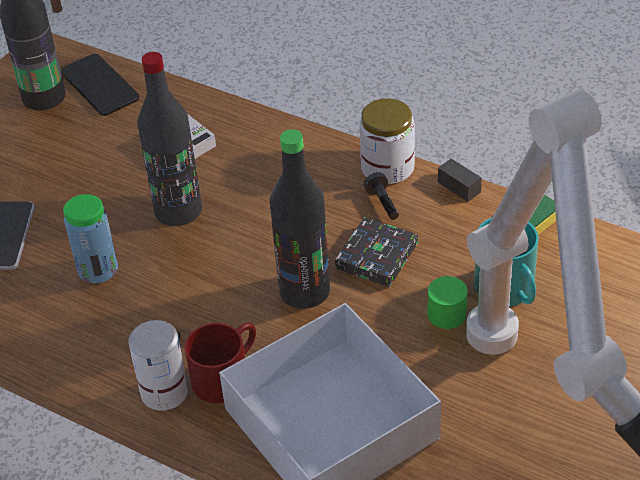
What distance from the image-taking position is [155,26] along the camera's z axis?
381.4cm

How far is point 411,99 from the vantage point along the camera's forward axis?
11.601ft

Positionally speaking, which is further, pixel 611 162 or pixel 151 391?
pixel 611 162

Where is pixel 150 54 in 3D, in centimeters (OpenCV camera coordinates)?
(-24.2, -26.5, 195.4)

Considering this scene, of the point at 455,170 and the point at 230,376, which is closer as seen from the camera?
the point at 230,376

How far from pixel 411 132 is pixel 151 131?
1.336 feet

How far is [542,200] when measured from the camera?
2092 millimetres

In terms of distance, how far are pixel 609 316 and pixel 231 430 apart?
56.6 centimetres

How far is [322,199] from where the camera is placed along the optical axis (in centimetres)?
188.7

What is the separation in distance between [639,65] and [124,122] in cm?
174.5

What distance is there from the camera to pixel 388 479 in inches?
70.25

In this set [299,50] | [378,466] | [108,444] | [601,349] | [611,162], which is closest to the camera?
[601,349]

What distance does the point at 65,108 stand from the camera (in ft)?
7.716

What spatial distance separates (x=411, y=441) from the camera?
1786mm

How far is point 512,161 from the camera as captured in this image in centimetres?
335.1

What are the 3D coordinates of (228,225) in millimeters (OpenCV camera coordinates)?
(-143, -23, 2131)

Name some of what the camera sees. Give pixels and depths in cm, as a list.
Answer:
- jar (387, 139): 210.6 cm
- mug (213, 352): 192.6 cm

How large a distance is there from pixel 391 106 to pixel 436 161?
1.244 metres
